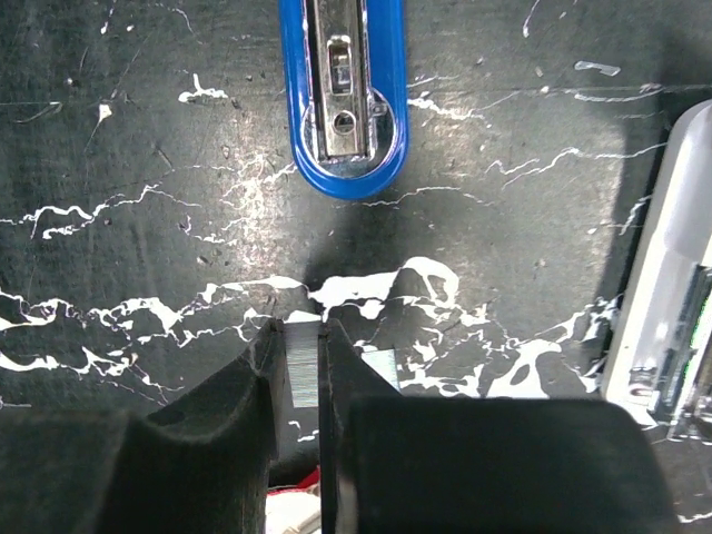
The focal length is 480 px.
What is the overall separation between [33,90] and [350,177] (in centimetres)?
11.1

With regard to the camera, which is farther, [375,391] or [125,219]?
[125,219]

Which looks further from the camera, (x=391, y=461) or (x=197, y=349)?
(x=197, y=349)

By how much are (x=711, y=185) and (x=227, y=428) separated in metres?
0.139

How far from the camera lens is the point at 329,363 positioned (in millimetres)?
103

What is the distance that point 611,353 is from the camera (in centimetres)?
16.8

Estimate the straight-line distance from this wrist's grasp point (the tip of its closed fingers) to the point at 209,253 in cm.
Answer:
4.8

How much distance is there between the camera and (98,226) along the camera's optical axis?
0.169 m

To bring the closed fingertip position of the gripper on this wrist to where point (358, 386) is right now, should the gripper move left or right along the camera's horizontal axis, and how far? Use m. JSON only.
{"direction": "right", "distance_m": 0.017}

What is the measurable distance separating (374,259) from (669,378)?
9.7 centimetres

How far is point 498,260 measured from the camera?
16.5 centimetres

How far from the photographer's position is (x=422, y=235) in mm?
164

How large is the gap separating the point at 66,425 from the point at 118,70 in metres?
0.153

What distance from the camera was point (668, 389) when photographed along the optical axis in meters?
0.149

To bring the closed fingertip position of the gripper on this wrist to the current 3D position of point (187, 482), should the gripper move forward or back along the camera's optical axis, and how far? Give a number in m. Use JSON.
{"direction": "back", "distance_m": 0.098}

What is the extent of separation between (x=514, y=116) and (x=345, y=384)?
4.10 inches

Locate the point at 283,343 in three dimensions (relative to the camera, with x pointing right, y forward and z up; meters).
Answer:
(-0.020, 0.133, -0.021)

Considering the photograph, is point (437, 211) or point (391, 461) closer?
point (391, 461)

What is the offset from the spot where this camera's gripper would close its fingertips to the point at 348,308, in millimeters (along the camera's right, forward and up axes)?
(14, 25, 4)

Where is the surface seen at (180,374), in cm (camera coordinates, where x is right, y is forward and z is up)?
(-6.9, 18.6, -4.2)

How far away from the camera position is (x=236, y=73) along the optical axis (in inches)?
5.94

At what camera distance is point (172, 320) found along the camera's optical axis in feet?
0.586

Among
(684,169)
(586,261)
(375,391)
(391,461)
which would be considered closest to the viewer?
(391,461)

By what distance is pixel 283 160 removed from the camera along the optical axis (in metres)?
0.158

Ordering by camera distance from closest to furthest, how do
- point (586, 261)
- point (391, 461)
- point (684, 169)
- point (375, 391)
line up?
point (391, 461) → point (375, 391) → point (684, 169) → point (586, 261)

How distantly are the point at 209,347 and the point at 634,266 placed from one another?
15.0cm

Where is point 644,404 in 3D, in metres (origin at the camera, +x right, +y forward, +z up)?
(0.098, 0.168, -0.047)
